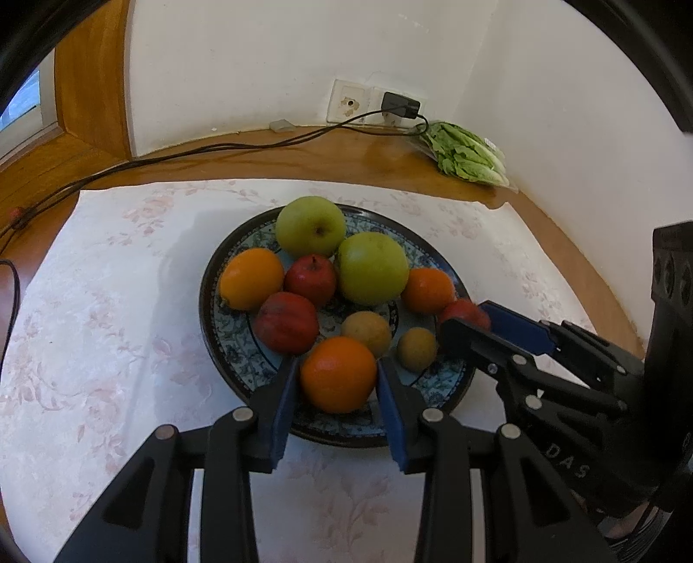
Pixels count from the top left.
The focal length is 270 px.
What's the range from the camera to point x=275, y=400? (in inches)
3.4
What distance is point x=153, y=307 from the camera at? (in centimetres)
13.7
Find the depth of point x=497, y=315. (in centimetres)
14.7
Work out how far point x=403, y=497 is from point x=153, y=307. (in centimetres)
18.0
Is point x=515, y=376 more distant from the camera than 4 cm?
Yes
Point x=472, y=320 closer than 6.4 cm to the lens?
No
